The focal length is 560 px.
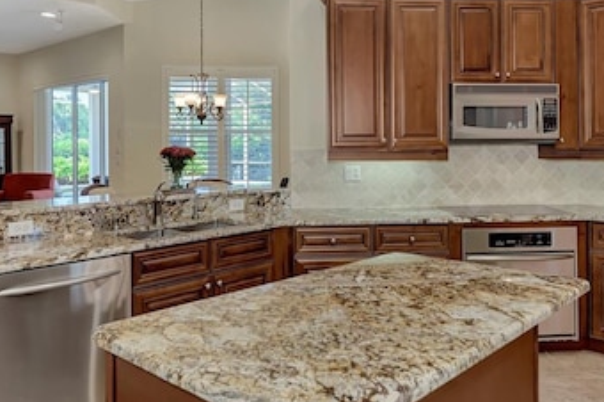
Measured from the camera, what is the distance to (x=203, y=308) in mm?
1630

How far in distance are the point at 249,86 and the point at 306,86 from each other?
3.36m

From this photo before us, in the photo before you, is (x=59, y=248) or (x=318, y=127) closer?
(x=59, y=248)

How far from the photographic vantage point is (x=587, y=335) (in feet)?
11.8

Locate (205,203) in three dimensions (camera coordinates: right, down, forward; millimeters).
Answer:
(-615, 4, 3779)

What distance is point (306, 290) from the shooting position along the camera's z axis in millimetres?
1789

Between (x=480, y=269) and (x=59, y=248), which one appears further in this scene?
(x=59, y=248)

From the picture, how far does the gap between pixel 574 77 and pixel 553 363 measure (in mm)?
1898

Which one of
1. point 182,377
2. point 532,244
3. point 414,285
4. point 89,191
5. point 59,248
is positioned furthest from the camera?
point 89,191

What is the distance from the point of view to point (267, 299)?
1.70 meters

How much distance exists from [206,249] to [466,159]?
6.67 ft

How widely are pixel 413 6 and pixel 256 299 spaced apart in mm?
2709

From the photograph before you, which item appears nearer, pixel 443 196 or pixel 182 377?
pixel 182 377

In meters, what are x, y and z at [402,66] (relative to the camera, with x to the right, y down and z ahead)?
(0.69, -0.92, 3.74)

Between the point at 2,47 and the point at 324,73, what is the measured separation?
714 cm

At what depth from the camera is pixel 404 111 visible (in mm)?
3776

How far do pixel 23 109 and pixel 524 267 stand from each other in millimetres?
8981

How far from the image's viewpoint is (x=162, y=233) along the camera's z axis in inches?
127

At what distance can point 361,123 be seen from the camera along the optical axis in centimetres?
381

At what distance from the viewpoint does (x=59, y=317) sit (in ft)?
8.46

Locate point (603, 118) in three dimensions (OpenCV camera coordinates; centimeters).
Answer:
(206, -56, 363)

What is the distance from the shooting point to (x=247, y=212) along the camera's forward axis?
12.9 ft

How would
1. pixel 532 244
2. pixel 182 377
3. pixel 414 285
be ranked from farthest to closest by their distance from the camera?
1. pixel 532 244
2. pixel 414 285
3. pixel 182 377
